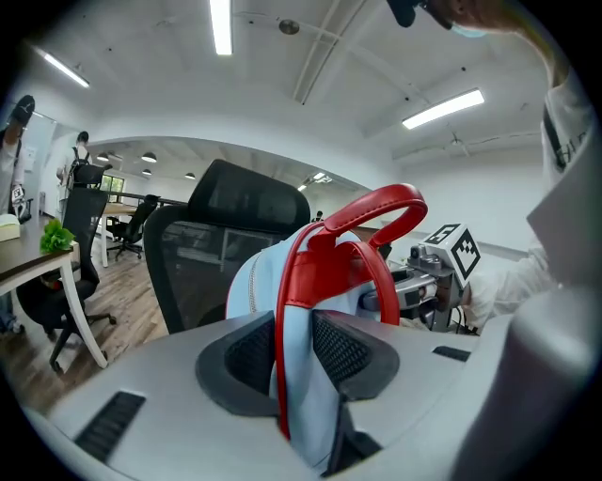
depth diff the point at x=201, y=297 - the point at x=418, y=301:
0.5 ft
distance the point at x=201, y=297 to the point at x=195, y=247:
0.4 ft
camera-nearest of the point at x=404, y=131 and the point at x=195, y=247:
The point at x=195, y=247
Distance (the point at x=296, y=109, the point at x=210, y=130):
5.3 ft
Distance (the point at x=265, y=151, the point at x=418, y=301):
8.8 ft
